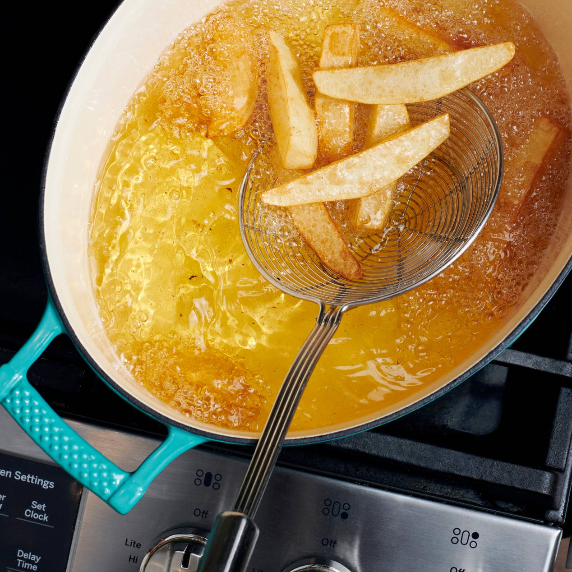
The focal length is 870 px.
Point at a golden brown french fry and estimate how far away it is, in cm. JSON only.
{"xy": [414, 76], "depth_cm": 44.4}
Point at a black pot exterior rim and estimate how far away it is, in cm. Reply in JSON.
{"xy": [477, 364], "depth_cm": 40.1}
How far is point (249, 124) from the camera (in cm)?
49.4
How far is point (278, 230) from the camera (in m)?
0.479
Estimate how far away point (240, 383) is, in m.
0.462
